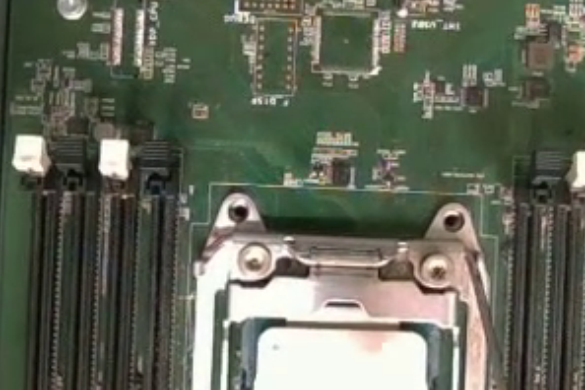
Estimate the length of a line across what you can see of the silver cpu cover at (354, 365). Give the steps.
Actual size ≈ 7.5 cm
Edges: (194, 359), (485, 371)
Apparent size = √((485 - 194)² + (371 - 359)²) = 291 px
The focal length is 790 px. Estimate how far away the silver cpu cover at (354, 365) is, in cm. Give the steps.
Depth = focal length × actual size / apparent size = 790 × 7.5 / 291 = 20.4 cm
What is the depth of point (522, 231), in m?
0.203
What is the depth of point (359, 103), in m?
0.205
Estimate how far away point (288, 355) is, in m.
0.195
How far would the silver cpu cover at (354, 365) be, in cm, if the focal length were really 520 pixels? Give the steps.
Depth = focal length × actual size / apparent size = 520 × 7.5 / 291 = 13.4 cm
